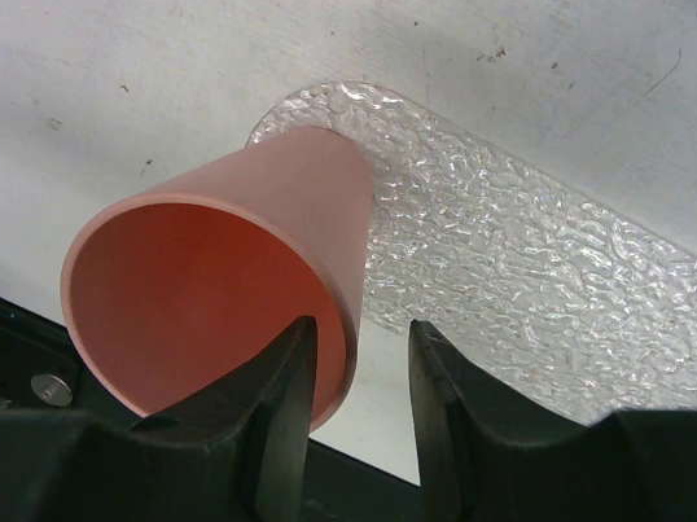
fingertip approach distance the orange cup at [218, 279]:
4.2 cm
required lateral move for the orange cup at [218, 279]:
left
